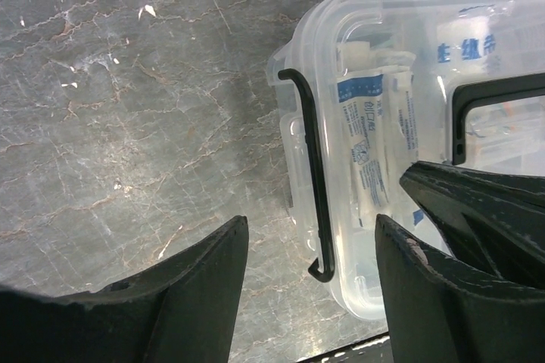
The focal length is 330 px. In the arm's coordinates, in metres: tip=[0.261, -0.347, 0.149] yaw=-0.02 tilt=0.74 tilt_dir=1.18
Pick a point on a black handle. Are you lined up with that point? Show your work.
Black handle: at (288, 73)
Where the gripper would land, going straight down: (260, 174)
Error right in the picture ~ -0.006 m (as if seen from straight overhead; perspective puts the point's pixel right of the landing spot)
Error up in the picture ~ 0.067 m
Picture right, in the arm's axes = (cos(yaw), sin(yaw)) = (cos(-0.02), sin(-0.02)) = (1.000, -0.020)
Picture up, in the arm's axes = (-sin(yaw), cos(yaw)) = (0.020, 1.000)
Move = error right * picture right + error up * picture up = -0.006 * (1.000, -0.020) + 0.067 * (0.020, 1.000) = (-0.005, 0.067) m
New position = tip + move = (0.261, -0.347) + (-0.005, 0.067) = (0.256, -0.280) m
Length of the move = sqrt((-0.005)**2 + 0.067**2) = 0.067 m
Lined up (within 0.02 m)? 0.067 >= 0.02, so no
